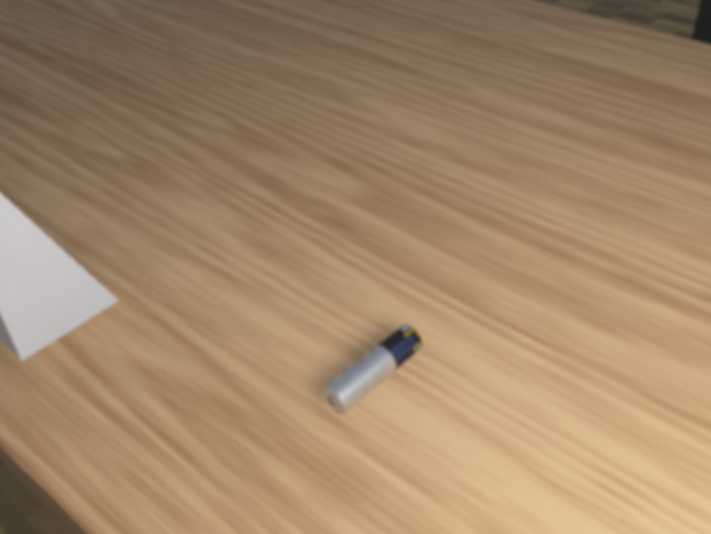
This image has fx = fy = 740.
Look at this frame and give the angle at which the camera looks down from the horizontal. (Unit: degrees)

41

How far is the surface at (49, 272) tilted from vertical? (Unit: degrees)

0

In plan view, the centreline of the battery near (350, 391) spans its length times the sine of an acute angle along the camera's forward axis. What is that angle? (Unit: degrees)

44

